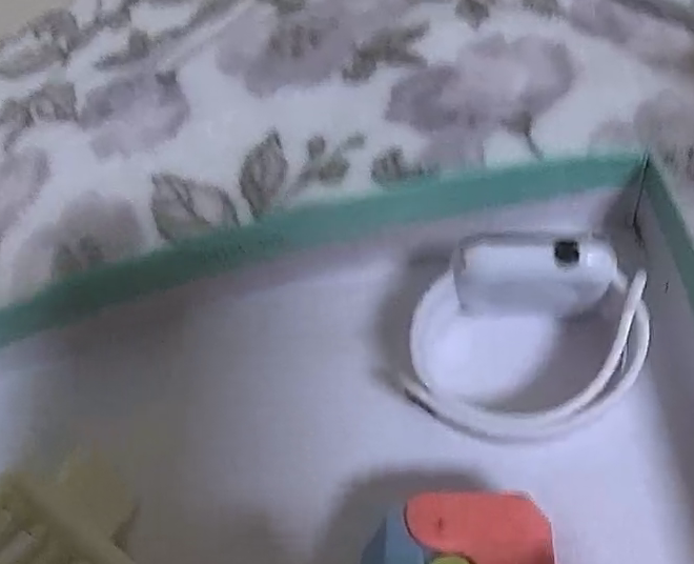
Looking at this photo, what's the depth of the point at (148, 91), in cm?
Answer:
26.7 centimeters.
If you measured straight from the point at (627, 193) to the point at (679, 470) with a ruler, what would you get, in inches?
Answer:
That's roughly 3.0 inches.
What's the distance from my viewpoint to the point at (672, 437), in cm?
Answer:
The point at (672, 437) sits about 14.5 centimeters away.
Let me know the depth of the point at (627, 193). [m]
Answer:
Estimated at 0.167 meters.
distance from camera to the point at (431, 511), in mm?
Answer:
About 118 millimeters.
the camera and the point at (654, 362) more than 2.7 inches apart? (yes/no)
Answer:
yes
